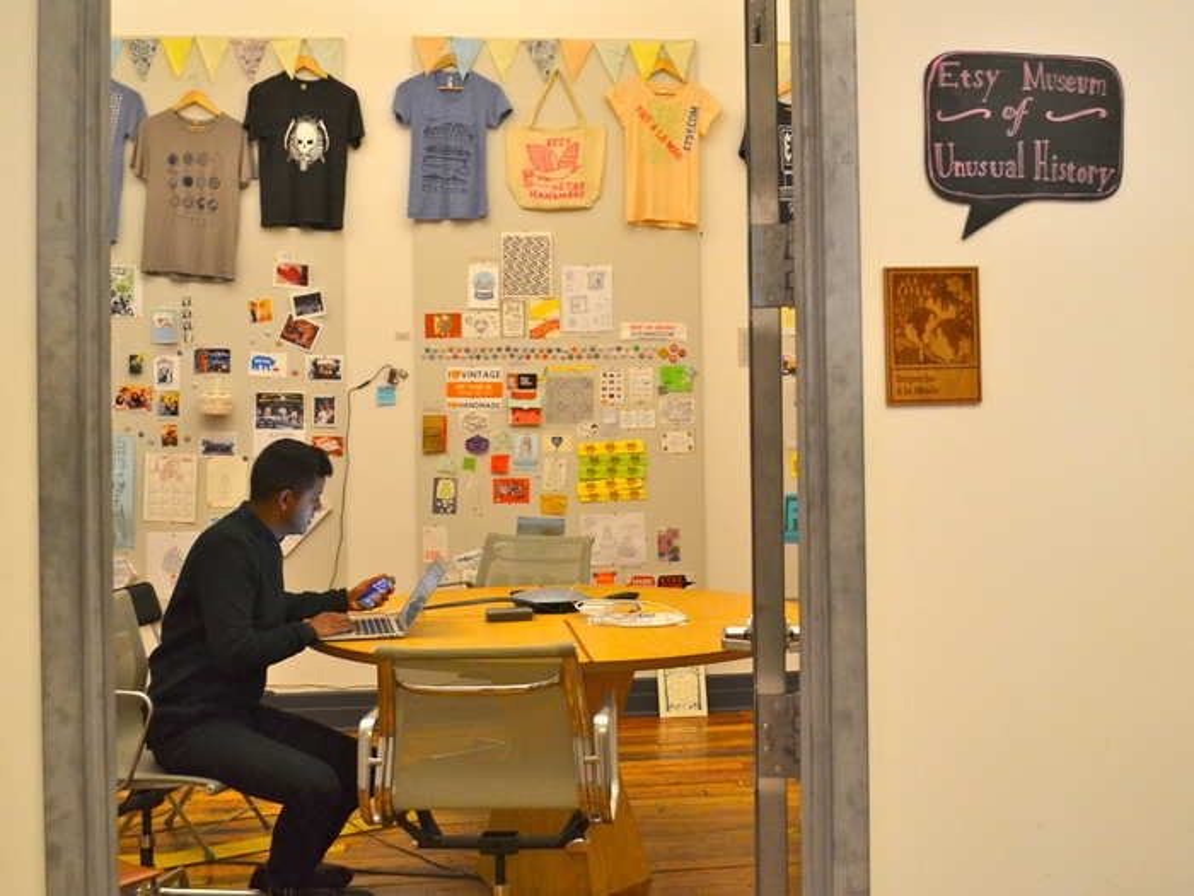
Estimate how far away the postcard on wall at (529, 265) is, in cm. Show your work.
Opposite edges: (526, 232), (526, 297)
Real size ≈ 29.2 cm
Size in pixels = 297 - 232 = 65 px
Focal length ≈ 1220 px
Distance from the camera = focal length × real size / size in pixels = 1220 × 29.2 / 65 = 548.1 cm
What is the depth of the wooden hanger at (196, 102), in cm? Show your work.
Opposite edges: (169, 108), (223, 113)
Real size ≈ 23.3 cm
Size in pixels = √((223 - 169)² + (113 - 108)²) = 54 px
Distance from the camera = focal length × real size / size in pixels = 1220 × 23.3 / 54 = 526.4 cm
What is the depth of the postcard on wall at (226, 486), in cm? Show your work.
Opposite edges: (226, 456), (226, 511)
Real size ≈ 24.3 cm
Size in pixels = 511 - 456 = 55 px
Distance from the camera = focal length × real size / size in pixels = 1220 × 24.3 / 55 = 539.0 cm
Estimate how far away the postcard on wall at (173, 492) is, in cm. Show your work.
Opposite edges: (169, 452), (169, 523)
Real size ≈ 31.6 cm
Size in pixels = 523 - 452 = 71 px
Distance from the camera = focal length × real size / size in pixels = 1220 × 31.6 / 71 = 543.0 cm
